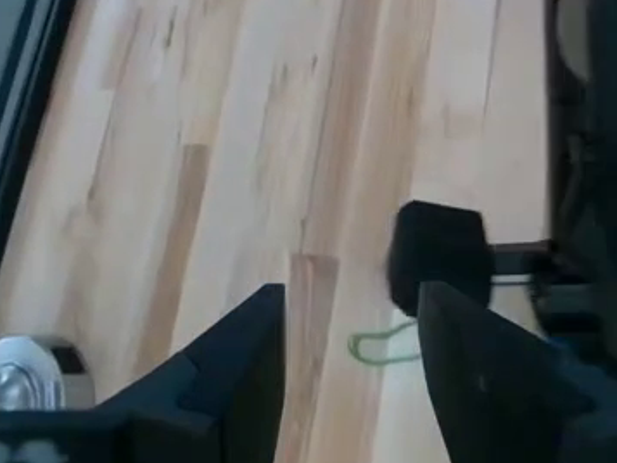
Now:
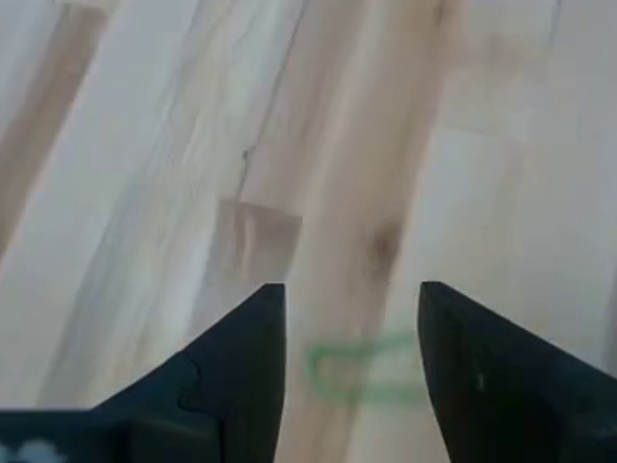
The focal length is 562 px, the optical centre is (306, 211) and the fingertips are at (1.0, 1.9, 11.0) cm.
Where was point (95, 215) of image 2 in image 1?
[222, 276]
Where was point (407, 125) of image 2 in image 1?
[396, 184]
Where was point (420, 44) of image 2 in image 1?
[399, 125]
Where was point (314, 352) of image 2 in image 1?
[355, 340]
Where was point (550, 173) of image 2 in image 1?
[491, 203]
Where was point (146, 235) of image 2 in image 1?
[252, 283]
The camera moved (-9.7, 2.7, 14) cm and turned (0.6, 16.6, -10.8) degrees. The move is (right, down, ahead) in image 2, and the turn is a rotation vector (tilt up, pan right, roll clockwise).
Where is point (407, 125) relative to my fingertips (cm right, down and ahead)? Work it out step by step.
Match in image 1: (396, 184)
Lens distortion: small
Without the rotation = (396, 184) rotated by (-0.6, -16.6, 10.8) degrees = (236, 192)
Disparity in x = 236 - 407 = -171 px
Pixels from centre = 236 - 306 = -70 px
Depth = (focal length * move right - pixels from centre * move ahead) / disparity = (562 * (-9.7) - (-70) * 14) / (-171) = (-5451.4 - (-980)) / (-171) = -4471.4 / (-171) = 26.1 cm
Right of the camera = (x - centre x) * depth / focal length = (407 - 306) * 26.1 / 562 = 4.7 cm
Down from the camera = (y - centre y) * depth / focal length = (125 - 211) * 26.1 / 562 = -4.0 cm
Offset = (right, down, depth) - fingertips = (4.7, -4.0, 26.1) - (1.0, 1.9, 11.0) = (3.7, -5.9, 15.1) cm
Between the fingers? no
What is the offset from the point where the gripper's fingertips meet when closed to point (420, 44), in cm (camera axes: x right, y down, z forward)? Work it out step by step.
Match in image 1: (399, 125)
Lens distortion: small
Without the rotation = (399, 125) rotated by (-0.6, -16.6, 10.8) degrees = (250, 135)
Disparity in x = 250 - 420 = -170 px
Pixels from centre = 250 - 306 = -56 px
Depth = (focal length * move right - pixels from centre * move ahead) / disparity = (562 * (-9.7) - (-56) * 14) / (-170) = (-5451.4 - (-784)) / (-170) = -4667.4 / (-170) = 27.5 cm
Right of the camera = (x - centre x) * depth / focal length = (420 - 306) * 27.5 / 562 = 5.6 cm
Down from the camera = (y - centre y) * depth / focal length = (44 - 211) * 27.5 / 562 = -8.2 cm
Offset = (right, down, depth) - fingertips = (5.6, -8.2, 27.5) - (1.0, 1.9, 11.0) = (4.6, -10.1, 16.5) cm
Between the fingers? no
